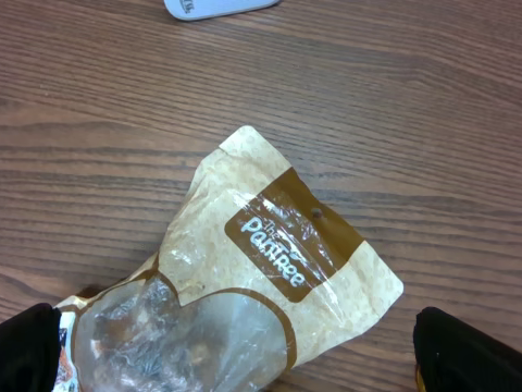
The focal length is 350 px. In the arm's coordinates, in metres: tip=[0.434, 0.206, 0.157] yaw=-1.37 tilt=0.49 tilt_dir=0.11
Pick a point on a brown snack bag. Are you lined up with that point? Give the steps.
Brown snack bag: pixel (264, 284)
Going straight down, the gripper lands at: (237, 261)
Error right in the image ≈ 0.017 m
Error up in the image ≈ -0.015 m
Image right, in the arm's axes = (cos(yaw), sin(yaw)) = (cos(-1.37), sin(-1.37)) = (0.199, -0.980)
Image up, in the arm's axes = (-sin(yaw), cos(yaw)) = (0.980, 0.199)
Move = error right * image right + error up * image up = 0.017 * (0.199, -0.980) + (-0.015) * (0.980, 0.199) = (-0.011, -0.020) m
Goal = tip + move = (0.434, 0.206) + (-0.011, -0.020) = (0.423, 0.186) m
Length of the move = sqrt((-0.011)^2 + (-0.020)^2) = 0.023 m
Lined up (within 0.02 m)? 0.023 >= 0.02, so no
